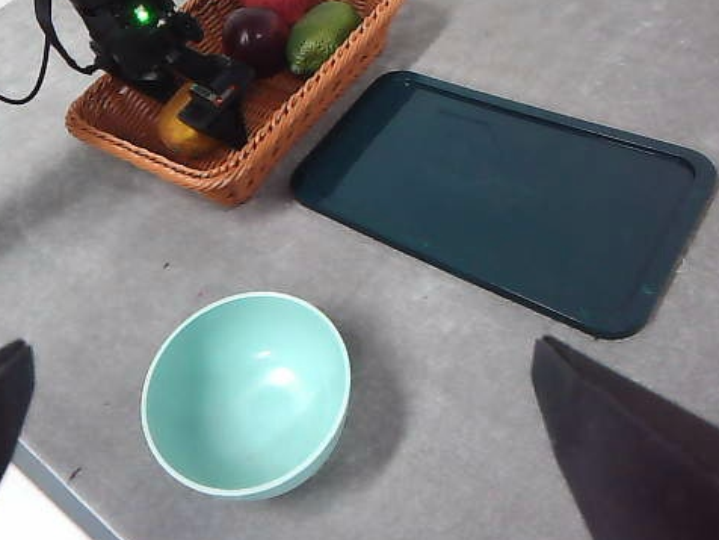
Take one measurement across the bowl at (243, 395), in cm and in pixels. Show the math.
True size ≈ 12.0 cm
Edges: (246, 294), (246, 499)
Size in pixels = 499 - 294 = 205 px
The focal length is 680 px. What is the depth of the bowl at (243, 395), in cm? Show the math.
Depth = focal length × true size / size in pixels = 680 × 12.0 / 205 = 39.8 cm
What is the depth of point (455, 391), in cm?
40.7
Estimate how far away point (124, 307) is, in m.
0.502
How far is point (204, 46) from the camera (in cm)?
64.2
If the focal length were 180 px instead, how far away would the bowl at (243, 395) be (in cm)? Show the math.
Depth = focal length × true size / size in pixels = 180 × 12.0 / 205 = 10.5 cm
